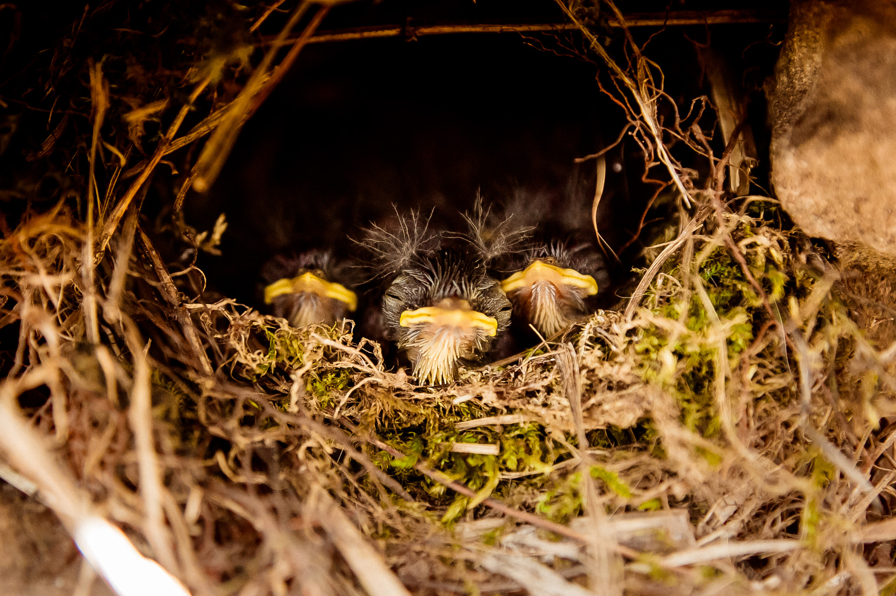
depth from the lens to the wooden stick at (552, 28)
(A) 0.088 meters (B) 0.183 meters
A
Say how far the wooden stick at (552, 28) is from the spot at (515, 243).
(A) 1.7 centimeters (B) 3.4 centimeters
B
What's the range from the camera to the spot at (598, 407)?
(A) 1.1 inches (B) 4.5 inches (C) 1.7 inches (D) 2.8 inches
D
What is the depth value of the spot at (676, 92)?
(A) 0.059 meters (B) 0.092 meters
B
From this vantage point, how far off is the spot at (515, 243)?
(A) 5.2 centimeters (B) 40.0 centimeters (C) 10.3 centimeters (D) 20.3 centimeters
C
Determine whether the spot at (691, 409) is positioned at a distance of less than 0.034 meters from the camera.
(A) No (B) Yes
A
